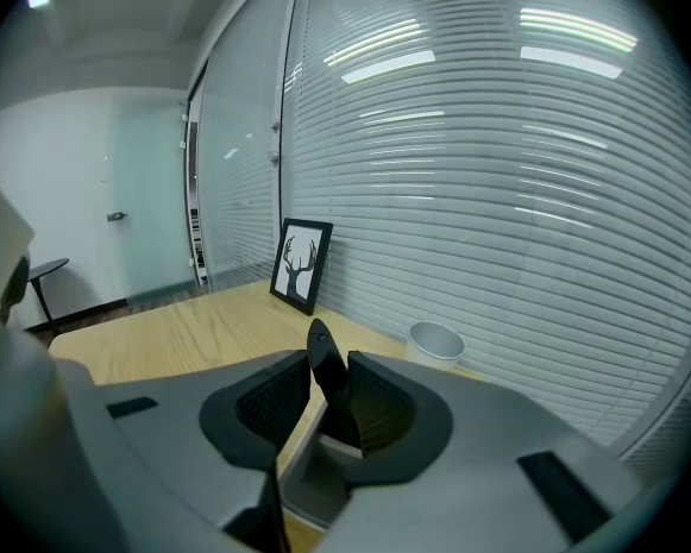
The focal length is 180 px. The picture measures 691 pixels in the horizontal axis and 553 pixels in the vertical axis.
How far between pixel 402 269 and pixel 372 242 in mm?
80

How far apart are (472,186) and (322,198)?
1.015ft

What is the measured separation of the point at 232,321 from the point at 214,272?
0.999 metres

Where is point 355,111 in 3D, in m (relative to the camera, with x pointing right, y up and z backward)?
(0.025, 0.342, -0.288)

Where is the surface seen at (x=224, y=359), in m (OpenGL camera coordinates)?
(-0.187, -0.134, -0.235)

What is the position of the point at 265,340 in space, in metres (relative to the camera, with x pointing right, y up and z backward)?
(-0.141, -0.117, -0.296)

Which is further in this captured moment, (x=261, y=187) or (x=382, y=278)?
(x=261, y=187)

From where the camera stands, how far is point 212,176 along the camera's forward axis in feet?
2.477

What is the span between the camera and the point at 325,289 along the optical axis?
0.471m

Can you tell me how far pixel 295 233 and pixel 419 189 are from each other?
285mm

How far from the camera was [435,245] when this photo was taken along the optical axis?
0.289m

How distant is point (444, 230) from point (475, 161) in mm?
121

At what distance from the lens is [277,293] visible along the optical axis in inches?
17.44

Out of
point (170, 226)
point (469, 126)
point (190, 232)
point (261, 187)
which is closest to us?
point (469, 126)

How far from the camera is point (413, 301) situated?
340 mm

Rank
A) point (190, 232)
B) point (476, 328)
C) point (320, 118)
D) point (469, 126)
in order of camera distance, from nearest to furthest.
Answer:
point (469, 126) < point (476, 328) < point (320, 118) < point (190, 232)

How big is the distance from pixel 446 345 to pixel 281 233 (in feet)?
1.403

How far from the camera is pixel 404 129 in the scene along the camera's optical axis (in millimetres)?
254

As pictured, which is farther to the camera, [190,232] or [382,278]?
[190,232]

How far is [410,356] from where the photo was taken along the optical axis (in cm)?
20.8

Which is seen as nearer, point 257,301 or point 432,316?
point 432,316

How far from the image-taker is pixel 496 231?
0.743ft

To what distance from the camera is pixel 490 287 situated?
252 mm
